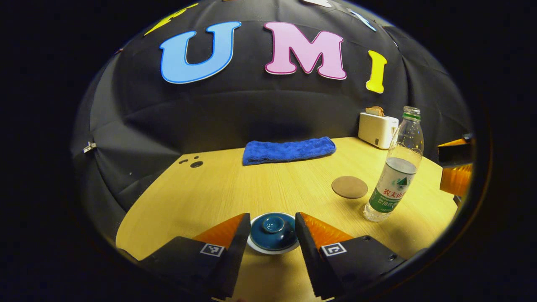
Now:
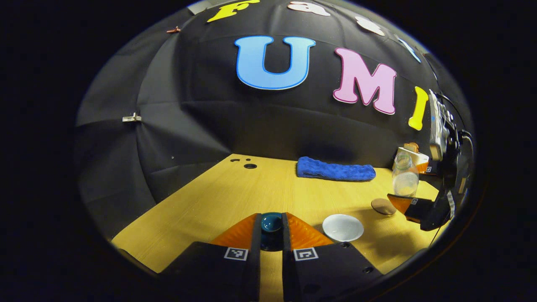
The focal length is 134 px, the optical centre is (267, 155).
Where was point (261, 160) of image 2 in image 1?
[208, 154]
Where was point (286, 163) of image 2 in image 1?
[234, 152]
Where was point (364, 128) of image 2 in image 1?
[312, 99]
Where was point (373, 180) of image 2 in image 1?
[334, 154]
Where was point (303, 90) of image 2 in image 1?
[231, 73]
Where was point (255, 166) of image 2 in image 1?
[201, 163]
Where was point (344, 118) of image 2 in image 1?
[284, 92]
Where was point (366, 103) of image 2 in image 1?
[308, 71]
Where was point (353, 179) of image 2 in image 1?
[307, 157]
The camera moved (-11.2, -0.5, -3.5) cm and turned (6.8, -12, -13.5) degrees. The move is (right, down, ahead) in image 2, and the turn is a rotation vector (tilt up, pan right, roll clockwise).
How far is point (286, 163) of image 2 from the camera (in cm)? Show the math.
Same point in image 1: (234, 152)
Lens distortion: small
Corrected for the turn = (234, 152) rotated by (-6.8, 12, 13.5) degrees = (262, 164)
Parallax in x = 262 − 286 = -24 px
Pixels from centre = 262 − 267 = -5 px
Depth = (focal length × move right − pixels from centre × move ahead) ÷ parallax = (134 × (-11.2) − (-5) × (-3.5)) ÷ (-24) = (-1500.8 − 17.5) ÷ (-24) = -1518.3 ÷ (-24) = 63.3 cm
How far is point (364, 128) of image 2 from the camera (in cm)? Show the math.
Same point in image 1: (312, 99)
Lens distortion: too large to triangulate
Estimated depth ≈ 48.6 cm
